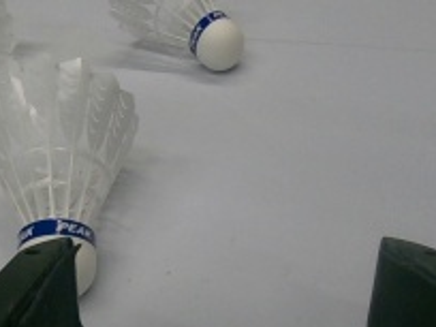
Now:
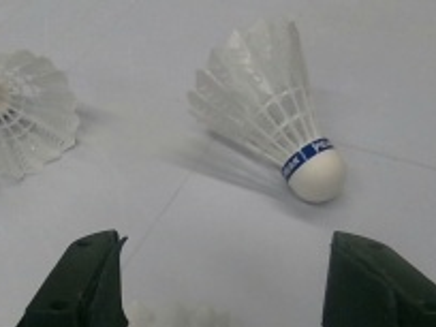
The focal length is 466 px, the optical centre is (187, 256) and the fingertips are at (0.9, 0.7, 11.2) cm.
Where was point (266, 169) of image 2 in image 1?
[180, 60]
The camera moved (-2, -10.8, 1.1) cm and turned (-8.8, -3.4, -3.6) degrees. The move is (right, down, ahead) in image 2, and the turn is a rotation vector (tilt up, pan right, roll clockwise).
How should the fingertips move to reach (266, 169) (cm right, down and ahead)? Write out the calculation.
In image 1: (180, 60)
Lens distortion: small
Without the rotation = (180, 60) rotated by (8.8, 3.4, 3.6) degrees = (224, -30)
Parallax in y = -30 - 169 = -199 px
Pixels from centre = -30 - 256 = -286 px
Depth = (focal length * move down - pixels from centre * move ahead) / parallax = (466 * (-10.8) - (-286) * 1.1) / (-199) = (-5032.8 - (-314.6)) / (-199) = -4718.2 / (-199) = 23.7 cm
Right of the camera = (x - centre x) * depth / focal length = (266 - 187) * 23.7 / 466 = 4.0 cm
Down from the camera = (y - centre y) * depth / focal length = (169 - 256) * 23.7 / 466 = -4.4 cm
From the fingertips = (right, down, depth) - fingertips = (4.0, -4.4, 23.7) - (0.9, 0.7, 11.2) = (3.1, -5.1, 12.5) cm
Between the fingers? no
